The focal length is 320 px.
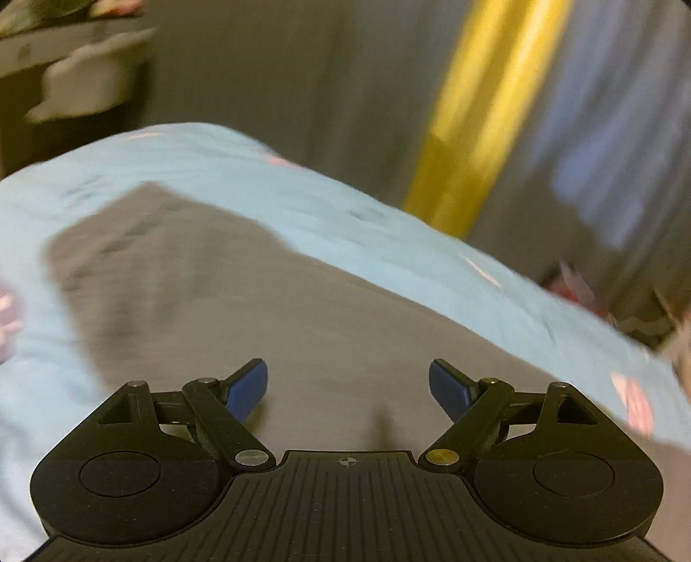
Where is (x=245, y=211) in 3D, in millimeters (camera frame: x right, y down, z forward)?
(-118, -92, 371)

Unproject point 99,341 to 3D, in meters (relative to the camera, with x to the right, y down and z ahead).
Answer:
(-0.168, 0.037, 0.173)

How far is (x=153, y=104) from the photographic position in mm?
1079

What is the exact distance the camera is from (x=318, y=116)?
998 mm

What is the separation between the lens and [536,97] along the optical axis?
2.550 ft

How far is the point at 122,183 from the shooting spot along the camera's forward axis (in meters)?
0.31

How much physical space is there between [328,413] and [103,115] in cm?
146.1

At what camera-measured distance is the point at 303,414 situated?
0.649ft

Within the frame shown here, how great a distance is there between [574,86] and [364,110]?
742 mm

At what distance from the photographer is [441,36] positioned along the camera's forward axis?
0.77 m

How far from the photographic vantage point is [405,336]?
0.27 metres

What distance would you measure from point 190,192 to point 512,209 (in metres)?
1.04

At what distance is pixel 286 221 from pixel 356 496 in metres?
0.36

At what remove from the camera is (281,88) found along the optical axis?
0.96 metres

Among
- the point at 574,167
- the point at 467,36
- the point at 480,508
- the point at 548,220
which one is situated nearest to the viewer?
the point at 480,508

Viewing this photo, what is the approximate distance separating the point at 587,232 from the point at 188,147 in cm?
136.8

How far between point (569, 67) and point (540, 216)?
22.48 inches

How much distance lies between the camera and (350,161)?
1.07 meters

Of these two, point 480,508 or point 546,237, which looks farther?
point 546,237

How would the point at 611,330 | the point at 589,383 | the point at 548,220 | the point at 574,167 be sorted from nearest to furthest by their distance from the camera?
the point at 589,383 → the point at 611,330 → the point at 574,167 → the point at 548,220

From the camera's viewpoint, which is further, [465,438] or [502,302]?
[502,302]

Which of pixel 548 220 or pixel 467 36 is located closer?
pixel 467 36

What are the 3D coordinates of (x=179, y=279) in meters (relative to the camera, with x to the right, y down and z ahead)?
(-0.125, -0.007, 0.223)
